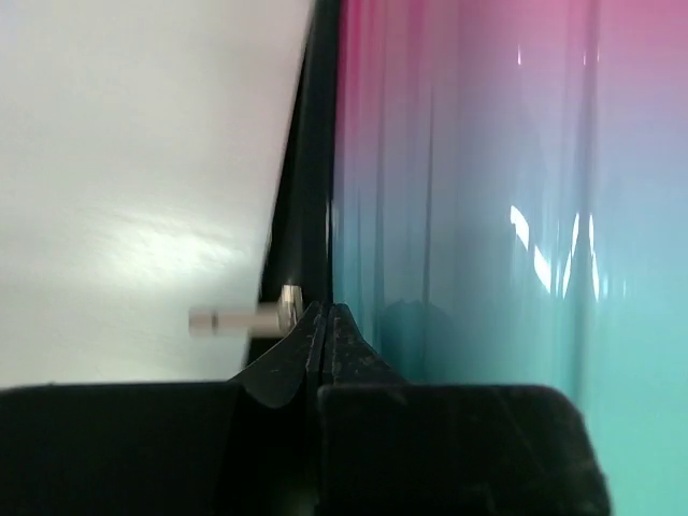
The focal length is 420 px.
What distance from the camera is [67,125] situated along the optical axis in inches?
10.29

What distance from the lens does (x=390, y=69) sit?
0.241m

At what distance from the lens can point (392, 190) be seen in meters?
0.237

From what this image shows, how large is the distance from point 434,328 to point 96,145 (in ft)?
0.783

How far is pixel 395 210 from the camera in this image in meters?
0.236

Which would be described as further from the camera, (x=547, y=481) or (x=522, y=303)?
(x=522, y=303)

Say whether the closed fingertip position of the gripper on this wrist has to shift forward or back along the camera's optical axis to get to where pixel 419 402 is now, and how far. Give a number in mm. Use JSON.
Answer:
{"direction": "back", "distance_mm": 117}

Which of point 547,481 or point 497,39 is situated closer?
point 547,481

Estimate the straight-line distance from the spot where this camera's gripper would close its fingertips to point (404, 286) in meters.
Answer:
0.093

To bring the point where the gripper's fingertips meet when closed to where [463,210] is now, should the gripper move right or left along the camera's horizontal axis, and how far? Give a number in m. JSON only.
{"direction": "right", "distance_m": 0.070}

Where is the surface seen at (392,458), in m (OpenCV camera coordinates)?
(0.003, 0.014, 0.030)

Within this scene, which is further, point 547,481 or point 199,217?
point 199,217

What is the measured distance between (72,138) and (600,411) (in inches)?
13.77

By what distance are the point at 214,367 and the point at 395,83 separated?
0.207 metres

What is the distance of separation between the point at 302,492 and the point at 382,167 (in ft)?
0.632

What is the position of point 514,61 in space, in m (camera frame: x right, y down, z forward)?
(0.093, -0.113, 0.232)

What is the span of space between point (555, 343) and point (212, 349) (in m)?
0.206

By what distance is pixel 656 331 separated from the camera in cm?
22.2

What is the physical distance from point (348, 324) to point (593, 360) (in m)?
0.174

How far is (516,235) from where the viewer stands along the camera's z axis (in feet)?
0.755

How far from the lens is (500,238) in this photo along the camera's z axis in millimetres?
230

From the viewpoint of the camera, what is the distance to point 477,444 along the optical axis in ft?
0.101

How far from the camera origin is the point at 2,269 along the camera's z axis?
249 mm

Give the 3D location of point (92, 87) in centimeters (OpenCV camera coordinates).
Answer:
(-16.2, -11.2, 26.5)

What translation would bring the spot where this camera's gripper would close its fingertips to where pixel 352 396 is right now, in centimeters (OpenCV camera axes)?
(0.6, -0.6, -11.6)
